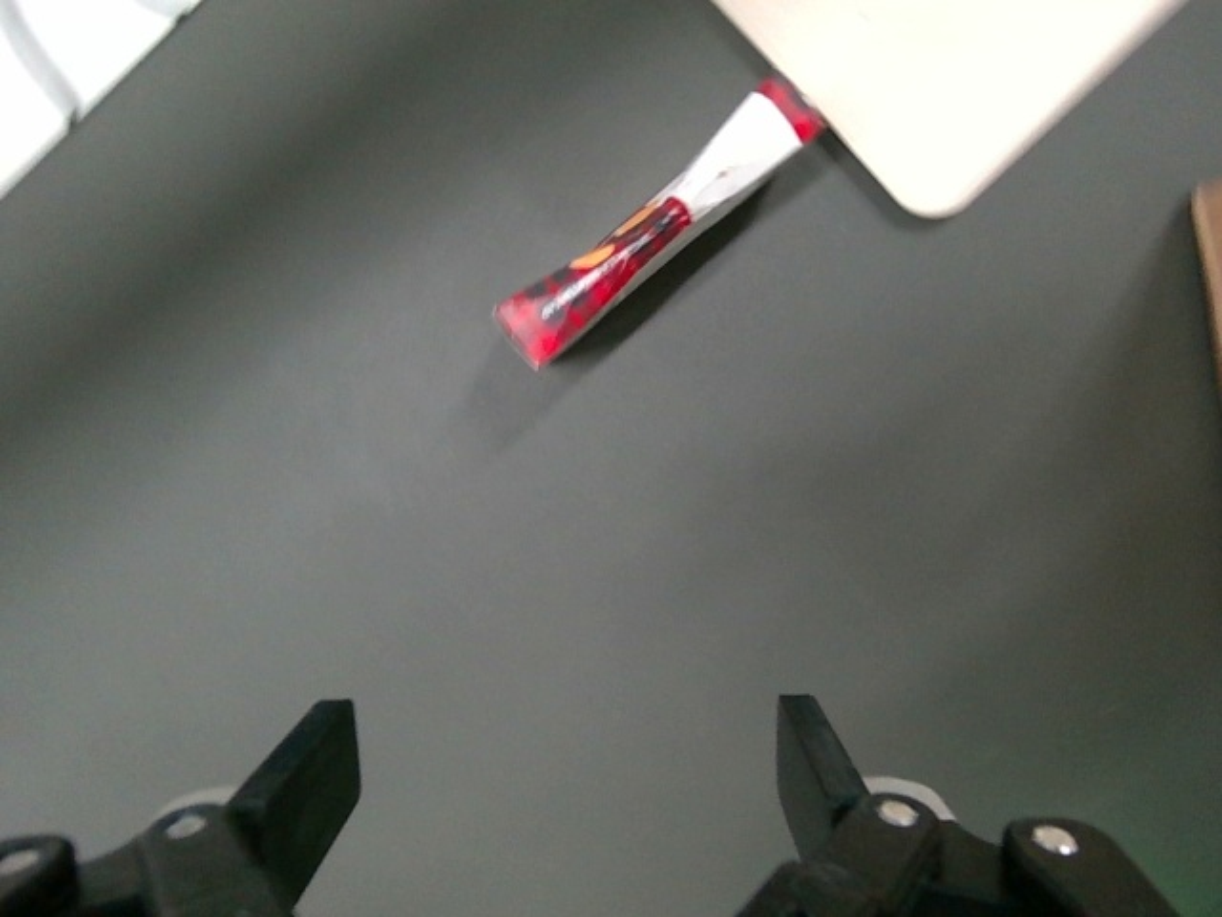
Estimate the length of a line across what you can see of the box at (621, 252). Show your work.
True size ≈ 20.3 cm
Opposite edges: (513, 344), (801, 101)
Apparent size = √((801 − 513)² + (344 − 101)²) = 377 px
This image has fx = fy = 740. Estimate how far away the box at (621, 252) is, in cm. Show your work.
Distance from the camera = focal length × true size / apparent size = 740 × 20.3 / 377 = 39.8 cm
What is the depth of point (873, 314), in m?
0.512
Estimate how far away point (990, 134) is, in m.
0.499
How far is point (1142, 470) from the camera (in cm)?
52.6
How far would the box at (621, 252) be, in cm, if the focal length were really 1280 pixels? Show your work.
Distance from the camera = focal length × true size / apparent size = 1280 × 20.3 / 377 = 68.9 cm
